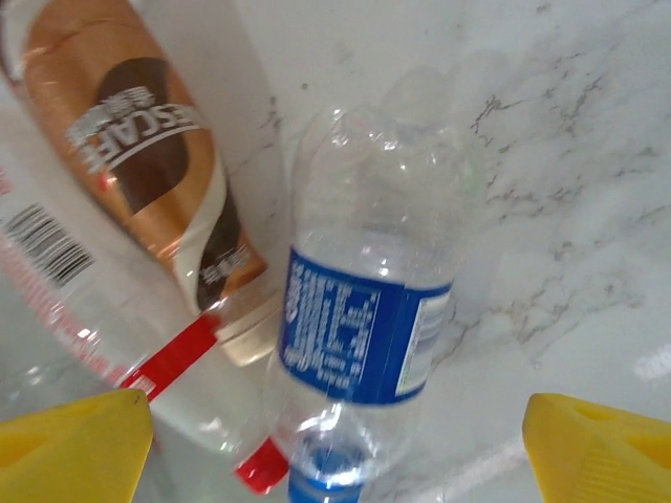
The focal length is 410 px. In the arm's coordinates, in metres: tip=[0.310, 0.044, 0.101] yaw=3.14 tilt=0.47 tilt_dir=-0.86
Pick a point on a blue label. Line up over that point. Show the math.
Blue label: at (360, 335)
Spot straight below the gripper: (371, 367)
Offset right in the image ≈ -0.003 m
Offset up in the image ≈ 0.010 m
Image right, in the arm's axes = (cos(yaw), sin(yaw)) = (cos(3.14), sin(3.14)) = (-1.000, 0.002)
Image up, in the arm's axes = (-sin(yaw), cos(yaw)) = (-0.002, -1.000)
Move = offset right × image right + offset up × image up = -0.003 × (-1.000, 0.002) + 0.010 × (-0.002, -1.000) = (0.003, -0.010) m
Target = tip + move = (0.310, 0.044) + (0.003, -0.010) = (0.313, 0.034) m
Distance to move = √(0.003² + (-0.010)²) = 0.010 m
Lined up before moving (within 0.02 m)? 0.010 < 0.02, so yes
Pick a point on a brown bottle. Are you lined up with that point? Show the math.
Brown bottle: at (112, 105)
Spot straight below the gripper: (371, 367)
Offset right in the image ≈ -0.094 m
Offset up in the image ≈ 0.085 m
Image right, in the arm's axes = (cos(yaw), sin(yaw)) = (cos(3.14), sin(3.14)) = (-1.000, 0.002)
Image up, in the arm's axes = (-sin(yaw), cos(yaw)) = (-0.002, -1.000)
Move = offset right × image right + offset up × image up = -0.094 × (-1.000, 0.002) + 0.085 × (-0.002, -1.000) = (0.094, -0.085) m
Target = tip + move = (0.310, 0.044) + (0.094, -0.085) = (0.404, -0.041) m
Distance to move = √(0.094² + (-0.085)²) = 0.127 m
Lined up (within 0.02 m)? 0.127 ≥ 0.02, so no
